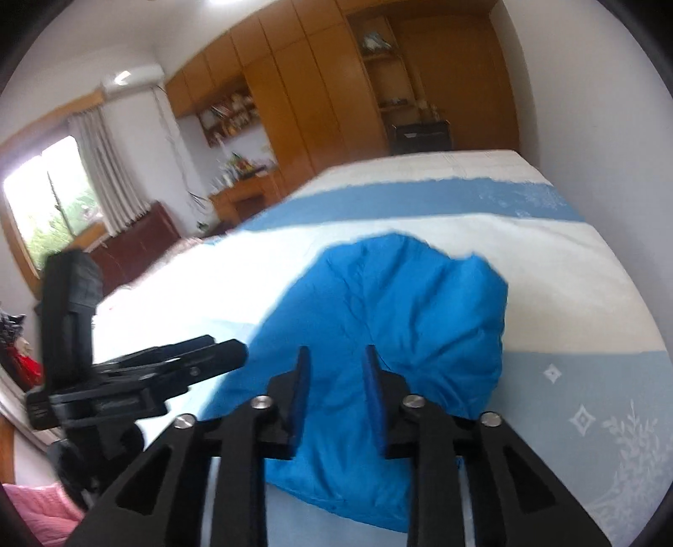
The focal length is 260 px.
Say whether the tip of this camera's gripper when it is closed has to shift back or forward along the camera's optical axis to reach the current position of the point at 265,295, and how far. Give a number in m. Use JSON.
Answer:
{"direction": "forward", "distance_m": 0.307}

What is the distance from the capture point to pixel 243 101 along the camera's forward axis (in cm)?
210.6

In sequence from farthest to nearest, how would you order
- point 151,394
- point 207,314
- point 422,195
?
point 422,195, point 207,314, point 151,394

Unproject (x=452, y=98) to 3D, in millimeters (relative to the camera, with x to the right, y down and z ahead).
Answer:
(1082, -1782, 1756)

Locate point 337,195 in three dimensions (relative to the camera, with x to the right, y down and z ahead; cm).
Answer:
(0.1, -30.4, 80.4)

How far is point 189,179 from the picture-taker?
7.677 ft

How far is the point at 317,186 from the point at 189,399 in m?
0.929

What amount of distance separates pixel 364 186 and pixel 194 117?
2.860 metres

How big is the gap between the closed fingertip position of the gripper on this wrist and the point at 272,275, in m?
0.388

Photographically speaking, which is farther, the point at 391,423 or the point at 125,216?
the point at 125,216

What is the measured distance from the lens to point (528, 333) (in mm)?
221

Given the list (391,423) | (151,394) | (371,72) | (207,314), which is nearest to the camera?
(391,423)

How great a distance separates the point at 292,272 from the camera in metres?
0.476

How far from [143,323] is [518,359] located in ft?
2.454

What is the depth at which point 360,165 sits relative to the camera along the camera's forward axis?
114.2 cm

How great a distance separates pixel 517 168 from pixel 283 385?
946 mm

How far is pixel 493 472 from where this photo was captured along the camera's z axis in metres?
0.047

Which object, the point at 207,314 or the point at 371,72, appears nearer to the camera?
the point at 207,314

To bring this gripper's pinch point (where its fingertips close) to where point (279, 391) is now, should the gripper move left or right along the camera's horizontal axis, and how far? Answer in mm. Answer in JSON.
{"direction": "left", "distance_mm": 23}

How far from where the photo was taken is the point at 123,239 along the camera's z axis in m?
1.647

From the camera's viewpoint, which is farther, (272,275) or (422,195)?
(422,195)

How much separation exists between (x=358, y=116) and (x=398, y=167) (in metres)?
1.214

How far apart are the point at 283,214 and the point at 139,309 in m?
0.551

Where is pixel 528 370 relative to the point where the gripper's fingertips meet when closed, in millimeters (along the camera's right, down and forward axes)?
(184, 42, 61)

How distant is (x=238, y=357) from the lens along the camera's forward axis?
136 millimetres

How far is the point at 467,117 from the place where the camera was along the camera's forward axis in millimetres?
1835

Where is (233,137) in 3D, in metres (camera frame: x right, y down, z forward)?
(-1.238, -1.803, 2.526)
